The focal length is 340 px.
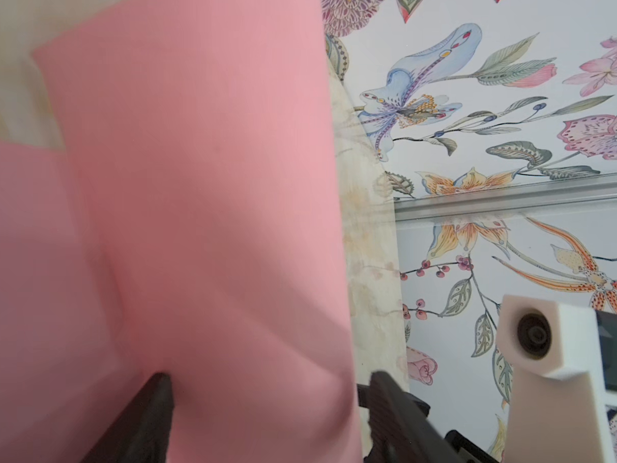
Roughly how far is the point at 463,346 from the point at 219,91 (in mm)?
631

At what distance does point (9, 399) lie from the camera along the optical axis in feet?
0.223

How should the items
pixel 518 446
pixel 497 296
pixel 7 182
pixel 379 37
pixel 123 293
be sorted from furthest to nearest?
pixel 497 296
pixel 379 37
pixel 518 446
pixel 123 293
pixel 7 182

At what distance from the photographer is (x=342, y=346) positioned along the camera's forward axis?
101 millimetres

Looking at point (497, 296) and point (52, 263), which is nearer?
point (52, 263)

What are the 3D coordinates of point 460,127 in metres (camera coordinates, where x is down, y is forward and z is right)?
(-0.125, 0.446, 0.189)

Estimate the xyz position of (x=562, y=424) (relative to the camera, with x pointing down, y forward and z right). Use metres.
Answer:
(0.074, 0.162, 0.104)

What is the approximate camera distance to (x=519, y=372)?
0.603 ft

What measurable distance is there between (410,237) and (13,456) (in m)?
0.664

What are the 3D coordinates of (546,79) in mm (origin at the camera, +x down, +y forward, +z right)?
(-147, 366, 241)

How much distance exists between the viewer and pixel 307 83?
0.086 meters

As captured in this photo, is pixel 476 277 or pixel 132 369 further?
pixel 476 277

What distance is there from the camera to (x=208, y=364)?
0.299 feet

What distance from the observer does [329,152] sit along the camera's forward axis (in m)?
0.097

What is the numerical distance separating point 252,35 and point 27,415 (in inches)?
3.64

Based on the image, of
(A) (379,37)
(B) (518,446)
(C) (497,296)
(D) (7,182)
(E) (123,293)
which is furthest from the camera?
(C) (497,296)

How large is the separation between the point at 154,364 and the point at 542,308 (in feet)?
0.534

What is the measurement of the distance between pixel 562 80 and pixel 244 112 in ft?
1.362

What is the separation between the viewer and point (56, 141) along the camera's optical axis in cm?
7.9

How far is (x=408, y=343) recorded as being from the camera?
640mm

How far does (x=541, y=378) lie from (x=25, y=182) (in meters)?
0.209

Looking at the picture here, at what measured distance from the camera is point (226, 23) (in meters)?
0.072

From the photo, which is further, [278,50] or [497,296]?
[497,296]
